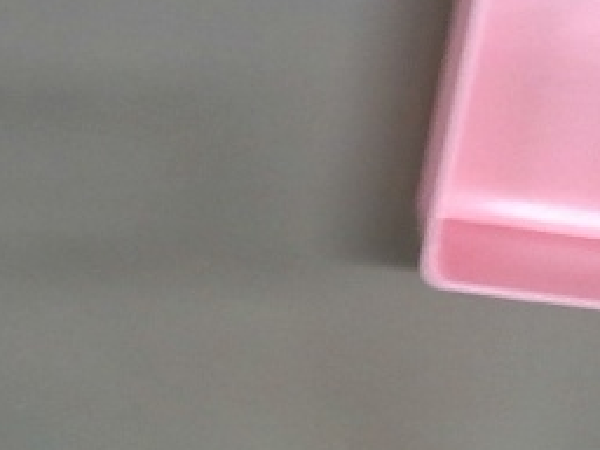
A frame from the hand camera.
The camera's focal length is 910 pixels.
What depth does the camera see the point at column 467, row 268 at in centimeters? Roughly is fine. around 51 cm
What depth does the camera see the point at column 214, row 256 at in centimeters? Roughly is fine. around 59 cm
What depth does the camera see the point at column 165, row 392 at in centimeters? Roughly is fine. around 63 cm
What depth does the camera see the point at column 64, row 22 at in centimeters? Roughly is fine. around 55 cm
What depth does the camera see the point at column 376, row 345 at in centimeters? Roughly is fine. around 62 cm
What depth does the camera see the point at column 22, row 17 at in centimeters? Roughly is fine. around 54 cm
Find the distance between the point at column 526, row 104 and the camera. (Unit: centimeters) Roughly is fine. around 56 cm
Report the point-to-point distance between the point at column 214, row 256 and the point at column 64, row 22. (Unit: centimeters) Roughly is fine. around 17 cm
